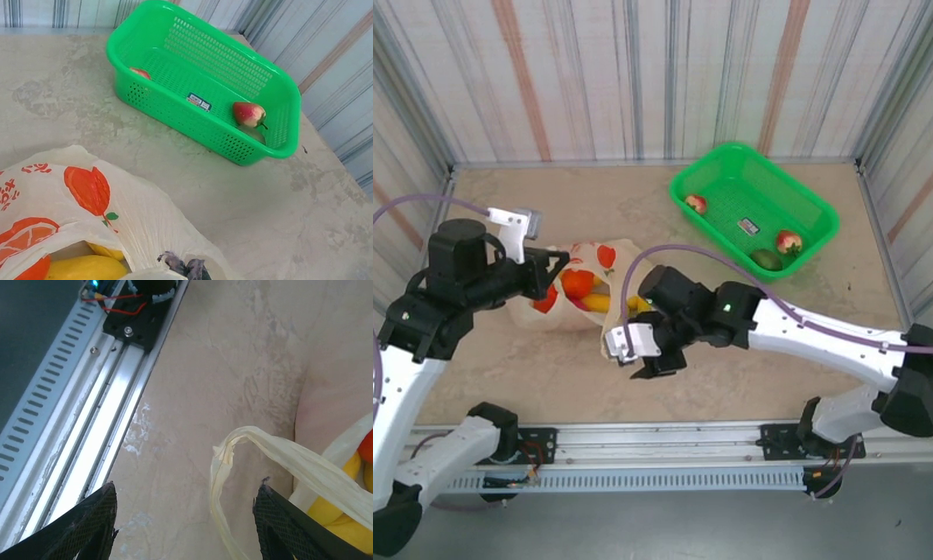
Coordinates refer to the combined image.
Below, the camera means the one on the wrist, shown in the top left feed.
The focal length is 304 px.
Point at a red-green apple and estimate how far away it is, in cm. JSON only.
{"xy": [248, 113], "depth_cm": 62.0}
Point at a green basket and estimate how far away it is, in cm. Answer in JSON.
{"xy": [170, 102], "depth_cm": 49.9}
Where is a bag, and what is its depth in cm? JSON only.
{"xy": [92, 196], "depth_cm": 27.6}
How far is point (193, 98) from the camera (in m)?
0.638
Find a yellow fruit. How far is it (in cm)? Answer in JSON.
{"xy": [77, 277], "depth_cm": 33.1}
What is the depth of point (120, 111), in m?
0.548
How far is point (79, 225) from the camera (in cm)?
24.1
